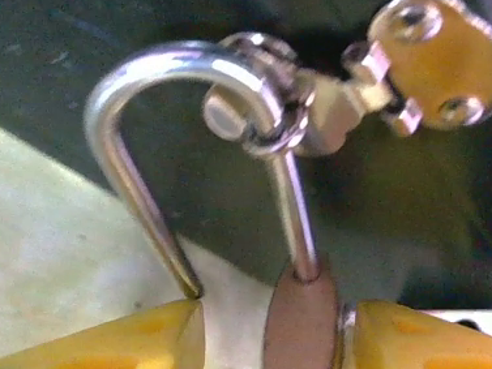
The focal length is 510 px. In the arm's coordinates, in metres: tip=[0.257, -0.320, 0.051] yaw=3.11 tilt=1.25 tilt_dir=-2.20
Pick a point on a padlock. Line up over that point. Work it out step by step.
Padlock: pixel (299, 347)
Where the gripper would land: (278, 294)
Gap right in the picture ~ -0.008 m (as if seen from straight overhead; perspective puts the point's pixel right of the landing spot)
Gap up in the picture ~ -0.009 m
Picture right, in the arm's axes = (cos(yaw), sin(yaw)) = (cos(3.11), sin(3.11)) = (-1.000, 0.032)
Picture up, in the arm's axes = (-sin(yaw), cos(yaw)) = (-0.032, -1.000)
Move = gap right * picture right + gap up * picture up = -0.008 * (-1.000, 0.032) + (-0.009) * (-0.032, -1.000) = (0.008, 0.009) m
Target = tip + move = (0.257, -0.320) + (0.008, 0.009) = (0.265, -0.311) m
Distance to move = sqrt(0.008**2 + 0.009**2) = 0.012 m
Lined up already (within 0.02 m)? 0.012 < 0.02, so yes
